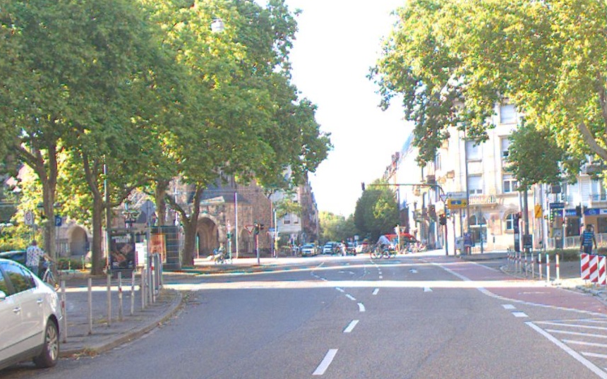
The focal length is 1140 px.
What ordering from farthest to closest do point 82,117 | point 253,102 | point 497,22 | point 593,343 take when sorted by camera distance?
point 253,102
point 82,117
point 497,22
point 593,343

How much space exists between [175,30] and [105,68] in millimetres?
11359

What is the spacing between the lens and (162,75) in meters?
60.5

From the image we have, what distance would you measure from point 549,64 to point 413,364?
81.4 feet

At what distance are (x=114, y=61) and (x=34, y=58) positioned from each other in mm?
7945

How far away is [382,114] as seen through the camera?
50.2 meters

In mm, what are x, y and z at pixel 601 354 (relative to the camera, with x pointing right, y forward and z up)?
(3949, 14743, -2093)

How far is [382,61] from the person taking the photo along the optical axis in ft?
157

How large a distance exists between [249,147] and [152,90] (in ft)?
25.2

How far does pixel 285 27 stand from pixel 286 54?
190 cm

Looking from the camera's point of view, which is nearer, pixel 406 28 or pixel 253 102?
pixel 406 28

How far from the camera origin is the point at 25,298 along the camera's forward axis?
14591 millimetres

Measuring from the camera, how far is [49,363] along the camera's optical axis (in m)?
15.4

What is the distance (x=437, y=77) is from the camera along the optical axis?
43694mm

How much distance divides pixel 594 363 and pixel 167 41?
5642 cm

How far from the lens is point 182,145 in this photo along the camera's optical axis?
6189 centimetres

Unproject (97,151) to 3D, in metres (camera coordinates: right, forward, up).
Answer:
(-9.68, 56.15, 1.71)

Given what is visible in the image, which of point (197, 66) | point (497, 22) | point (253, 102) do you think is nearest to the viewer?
point (497, 22)

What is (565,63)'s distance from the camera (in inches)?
1418

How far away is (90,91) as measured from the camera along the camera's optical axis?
54252 mm

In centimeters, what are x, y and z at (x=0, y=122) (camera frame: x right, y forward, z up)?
(-1206, 4786, 252)

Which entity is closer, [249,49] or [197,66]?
[197,66]

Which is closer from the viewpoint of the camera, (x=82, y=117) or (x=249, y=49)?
(x=82, y=117)
